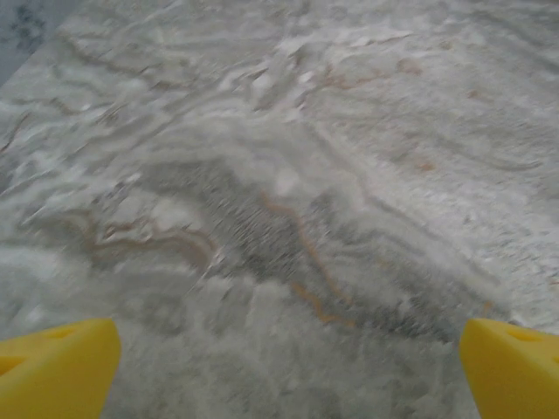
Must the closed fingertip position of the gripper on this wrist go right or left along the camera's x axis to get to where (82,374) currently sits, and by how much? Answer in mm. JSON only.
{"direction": "left", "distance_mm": 49}

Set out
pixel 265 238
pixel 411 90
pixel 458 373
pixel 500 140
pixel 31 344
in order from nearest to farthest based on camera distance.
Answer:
pixel 31 344
pixel 458 373
pixel 265 238
pixel 500 140
pixel 411 90

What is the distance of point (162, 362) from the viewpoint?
12.0cm

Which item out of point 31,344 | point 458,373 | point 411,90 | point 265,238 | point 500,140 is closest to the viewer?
point 31,344

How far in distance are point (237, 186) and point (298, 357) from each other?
0.078 m

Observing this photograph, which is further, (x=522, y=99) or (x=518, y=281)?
(x=522, y=99)

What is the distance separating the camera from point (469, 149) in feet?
0.545

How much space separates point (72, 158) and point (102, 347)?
0.118 meters

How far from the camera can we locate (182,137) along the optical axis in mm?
175

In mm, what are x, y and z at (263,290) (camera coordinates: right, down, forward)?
(-8, 31, 132)

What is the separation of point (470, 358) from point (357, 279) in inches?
1.96

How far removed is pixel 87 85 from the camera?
0.654 feet

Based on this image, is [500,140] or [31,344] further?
[500,140]

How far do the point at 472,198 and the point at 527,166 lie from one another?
35mm

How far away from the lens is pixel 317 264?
0.137 meters

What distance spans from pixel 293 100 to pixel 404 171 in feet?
0.235

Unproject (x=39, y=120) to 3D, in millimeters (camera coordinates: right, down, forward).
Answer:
(-134, -49, 185)

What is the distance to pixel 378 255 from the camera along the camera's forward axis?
13.9 centimetres

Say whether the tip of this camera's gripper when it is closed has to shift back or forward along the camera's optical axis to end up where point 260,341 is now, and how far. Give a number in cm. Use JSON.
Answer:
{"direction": "forward", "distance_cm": 3.0}

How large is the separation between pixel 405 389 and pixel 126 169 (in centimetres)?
15.1

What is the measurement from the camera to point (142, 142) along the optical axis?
0.175m

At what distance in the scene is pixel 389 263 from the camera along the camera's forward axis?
0.137m

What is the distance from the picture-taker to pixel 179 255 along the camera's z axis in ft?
0.462

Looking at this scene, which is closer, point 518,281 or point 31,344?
point 31,344

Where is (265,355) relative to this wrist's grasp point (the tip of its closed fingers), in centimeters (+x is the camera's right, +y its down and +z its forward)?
(-0.8, 1.6, 2.7)

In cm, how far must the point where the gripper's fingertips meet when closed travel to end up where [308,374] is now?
3.3

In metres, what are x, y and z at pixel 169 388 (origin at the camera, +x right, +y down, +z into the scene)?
(-0.039, 0.060, 0.115)
